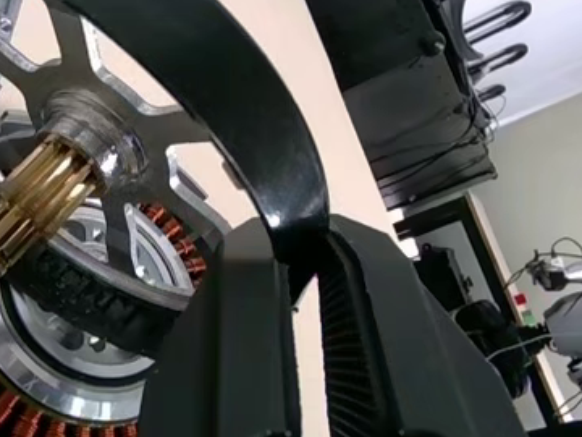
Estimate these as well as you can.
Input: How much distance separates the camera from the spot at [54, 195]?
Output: 100mm
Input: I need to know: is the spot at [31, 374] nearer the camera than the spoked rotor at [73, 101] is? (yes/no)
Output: no
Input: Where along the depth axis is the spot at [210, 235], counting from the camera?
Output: 115mm
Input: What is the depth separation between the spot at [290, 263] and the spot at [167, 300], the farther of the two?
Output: 44mm
